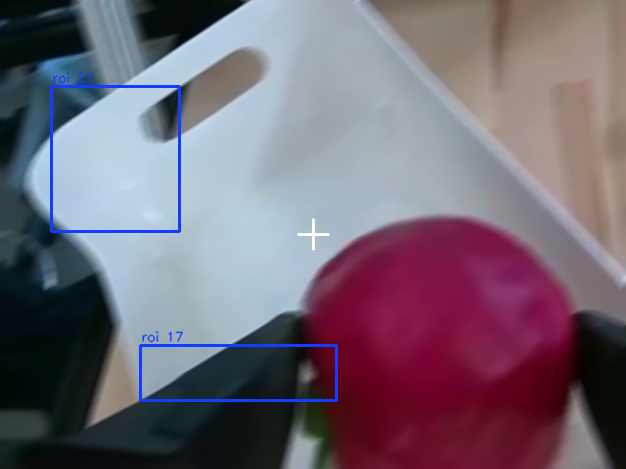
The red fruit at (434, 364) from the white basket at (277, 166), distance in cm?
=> 17.6 centimetres
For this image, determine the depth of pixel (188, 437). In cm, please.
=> 6.0 centimetres
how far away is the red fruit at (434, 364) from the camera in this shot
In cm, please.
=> 8.4 centimetres
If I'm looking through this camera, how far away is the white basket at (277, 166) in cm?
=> 24.8 centimetres
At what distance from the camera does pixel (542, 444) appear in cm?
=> 8.9 centimetres
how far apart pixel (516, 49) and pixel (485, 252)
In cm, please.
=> 19.3 centimetres
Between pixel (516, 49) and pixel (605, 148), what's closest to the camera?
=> pixel (605, 148)
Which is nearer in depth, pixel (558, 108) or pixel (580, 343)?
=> pixel (580, 343)
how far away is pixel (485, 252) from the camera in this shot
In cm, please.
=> 9.2 centimetres
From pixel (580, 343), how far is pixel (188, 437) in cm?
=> 7.3 centimetres
